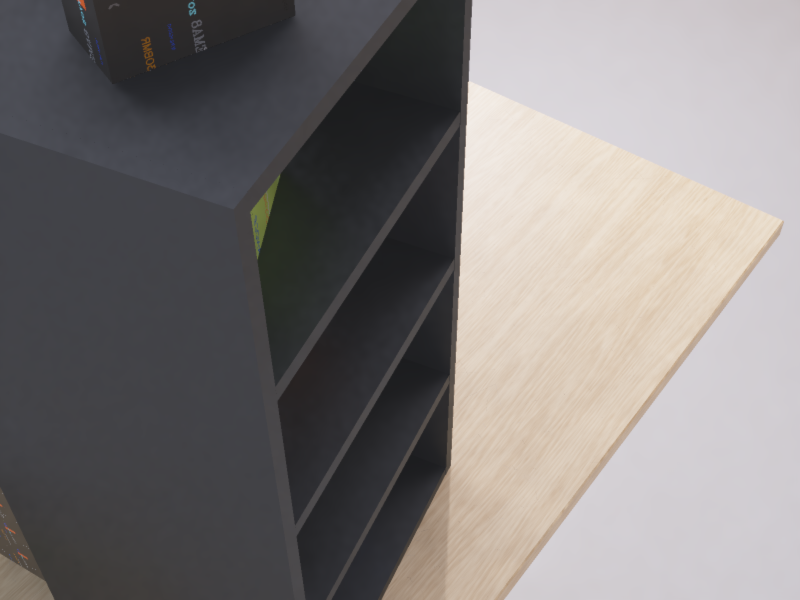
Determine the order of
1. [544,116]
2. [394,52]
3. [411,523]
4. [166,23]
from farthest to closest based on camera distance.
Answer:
1. [544,116]
2. [411,523]
3. [394,52]
4. [166,23]

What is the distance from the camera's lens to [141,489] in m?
0.912

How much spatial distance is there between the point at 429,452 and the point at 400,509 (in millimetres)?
74

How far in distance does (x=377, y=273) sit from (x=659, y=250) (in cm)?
64.2

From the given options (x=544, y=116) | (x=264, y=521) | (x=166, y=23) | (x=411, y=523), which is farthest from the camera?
(x=544, y=116)

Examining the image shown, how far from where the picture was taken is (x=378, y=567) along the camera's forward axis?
123.6 cm

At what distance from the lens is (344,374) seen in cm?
97.5

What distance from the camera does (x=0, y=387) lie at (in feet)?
2.929

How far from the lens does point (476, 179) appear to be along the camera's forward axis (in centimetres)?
167.1

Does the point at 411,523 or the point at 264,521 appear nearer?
the point at 264,521

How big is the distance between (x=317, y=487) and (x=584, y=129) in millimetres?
2056

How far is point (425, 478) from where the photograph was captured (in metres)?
1.311

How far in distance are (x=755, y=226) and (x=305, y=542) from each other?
2.814 ft

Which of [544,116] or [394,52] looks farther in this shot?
[544,116]

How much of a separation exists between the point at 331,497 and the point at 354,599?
0.173 m

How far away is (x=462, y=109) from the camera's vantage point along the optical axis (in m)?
0.940

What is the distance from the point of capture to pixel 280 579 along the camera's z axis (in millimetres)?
917

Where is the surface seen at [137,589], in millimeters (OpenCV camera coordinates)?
(-244, 269, 1073)

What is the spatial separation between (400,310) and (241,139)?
0.396 metres

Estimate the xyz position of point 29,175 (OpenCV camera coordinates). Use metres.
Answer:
(-0.216, -0.073, 0.672)

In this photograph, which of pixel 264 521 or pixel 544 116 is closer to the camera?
pixel 264 521

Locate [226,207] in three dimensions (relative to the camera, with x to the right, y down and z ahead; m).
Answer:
(-0.092, -0.049, 0.613)

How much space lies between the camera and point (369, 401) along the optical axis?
0.956 m
